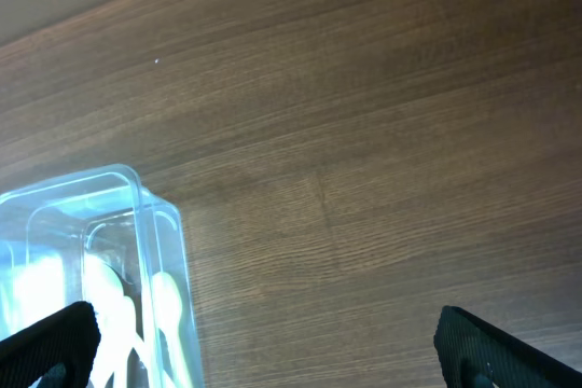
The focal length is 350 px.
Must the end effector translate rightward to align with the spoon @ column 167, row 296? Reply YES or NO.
NO
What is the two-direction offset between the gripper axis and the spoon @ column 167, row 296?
left 9.5 cm, down 15.7 cm
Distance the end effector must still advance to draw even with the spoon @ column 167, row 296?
18.9 cm
